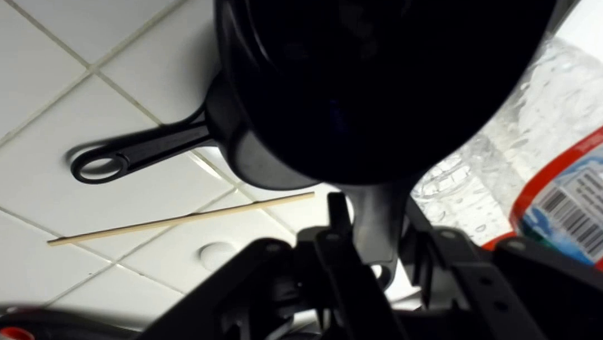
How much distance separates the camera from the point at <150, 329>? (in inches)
About 3.5 in.
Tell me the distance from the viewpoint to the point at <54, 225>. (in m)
About 0.256 m from the camera.
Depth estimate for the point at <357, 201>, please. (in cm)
The camera is 12.7 cm from the point at <357, 201>.
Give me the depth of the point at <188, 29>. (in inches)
Estimated at 7.4 in.
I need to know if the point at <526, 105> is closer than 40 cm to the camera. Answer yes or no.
Yes
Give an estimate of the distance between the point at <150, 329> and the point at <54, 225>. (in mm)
Looks like 208 mm.
